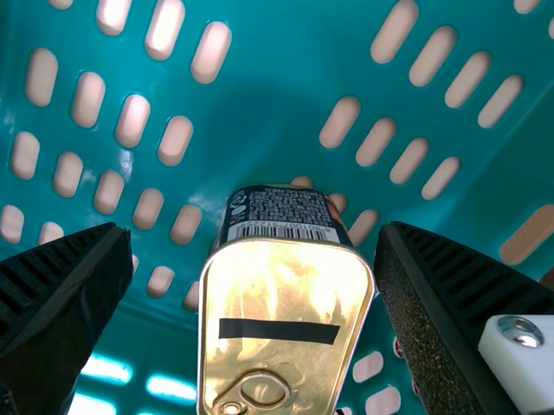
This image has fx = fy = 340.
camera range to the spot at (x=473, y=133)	139 millimetres
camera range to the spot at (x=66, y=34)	119 millimetres
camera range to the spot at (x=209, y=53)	124 millimetres
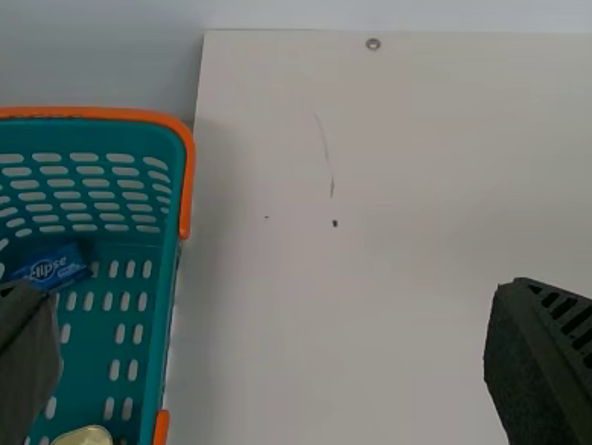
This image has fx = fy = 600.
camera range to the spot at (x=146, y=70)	658 millimetres
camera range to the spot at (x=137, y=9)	591 millimetres
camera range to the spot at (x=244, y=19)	606 millimetres
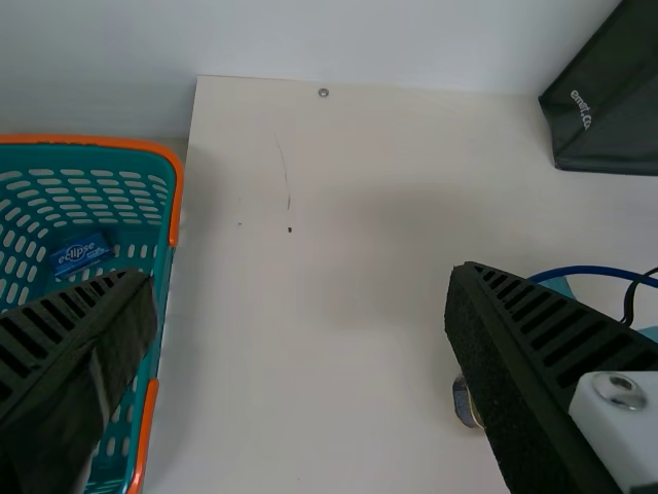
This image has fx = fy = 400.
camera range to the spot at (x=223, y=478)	367 millimetres
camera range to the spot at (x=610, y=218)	537 millimetres
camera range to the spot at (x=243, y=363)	408 millimetres
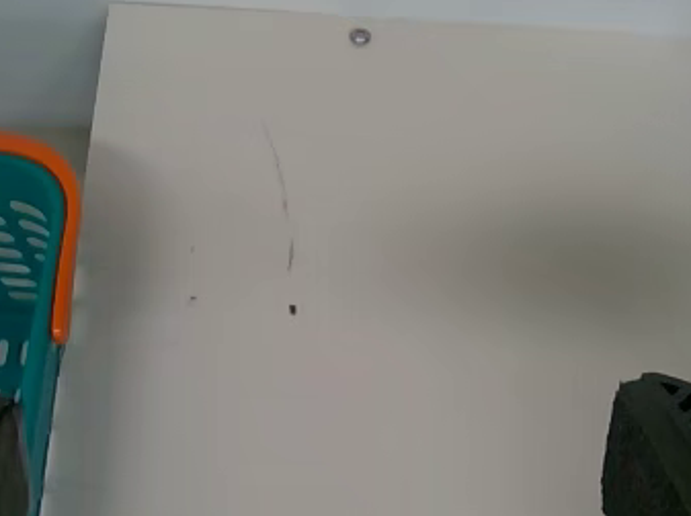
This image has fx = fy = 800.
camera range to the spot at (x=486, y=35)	594 millimetres
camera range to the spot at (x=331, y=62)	562 millimetres
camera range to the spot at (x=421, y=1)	579 millimetres
